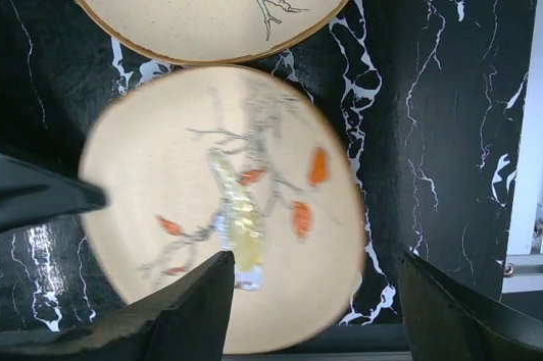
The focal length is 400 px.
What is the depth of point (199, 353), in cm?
10.7
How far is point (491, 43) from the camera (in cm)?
26.5
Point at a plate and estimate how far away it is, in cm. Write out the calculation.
Location: (214, 158)
Opposite edges: (173, 74), (272, 350)
Apparent span = √((272 − 173)² + (350 − 74)²) = 293 px
Physical span ≈ 20.6 cm
Depth = focal length × physical span / apparent span = 400 × 20.6 / 293 = 28.1 cm
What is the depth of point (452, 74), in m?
0.272
